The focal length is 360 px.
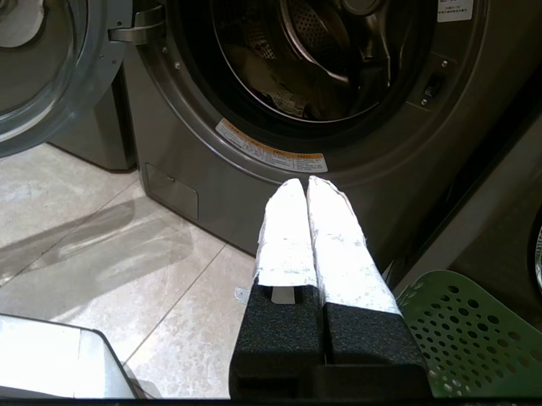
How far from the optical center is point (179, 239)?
0.958m

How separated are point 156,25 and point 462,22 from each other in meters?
0.476

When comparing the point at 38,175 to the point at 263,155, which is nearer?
the point at 263,155

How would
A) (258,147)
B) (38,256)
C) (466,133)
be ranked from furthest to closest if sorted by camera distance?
(38,256) > (258,147) > (466,133)

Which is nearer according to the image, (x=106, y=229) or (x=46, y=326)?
(x=46, y=326)

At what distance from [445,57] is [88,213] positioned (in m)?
0.888

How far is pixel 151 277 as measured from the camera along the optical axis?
880 millimetres

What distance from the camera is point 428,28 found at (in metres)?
0.462

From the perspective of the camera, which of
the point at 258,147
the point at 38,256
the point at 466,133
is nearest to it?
the point at 466,133

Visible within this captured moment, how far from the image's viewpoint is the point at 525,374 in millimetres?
602

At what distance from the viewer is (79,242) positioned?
912 millimetres

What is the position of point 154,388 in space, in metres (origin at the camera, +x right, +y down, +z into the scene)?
(-0.230, 0.367, 0.727)

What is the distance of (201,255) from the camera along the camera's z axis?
937 millimetres

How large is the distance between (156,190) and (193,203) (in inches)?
4.83

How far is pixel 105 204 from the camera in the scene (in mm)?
994

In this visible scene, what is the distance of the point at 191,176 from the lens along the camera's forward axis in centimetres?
84.7

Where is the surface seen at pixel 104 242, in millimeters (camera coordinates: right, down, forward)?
(-417, 99, 922)

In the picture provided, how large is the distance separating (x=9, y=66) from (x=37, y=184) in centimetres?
30.2

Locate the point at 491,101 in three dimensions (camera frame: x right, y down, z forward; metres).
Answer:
(0.284, -0.131, 0.470)

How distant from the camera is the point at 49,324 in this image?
21.01 inches

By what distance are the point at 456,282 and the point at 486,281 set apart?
0.047 meters

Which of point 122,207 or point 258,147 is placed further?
point 122,207

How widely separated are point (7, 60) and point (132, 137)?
1.111 ft
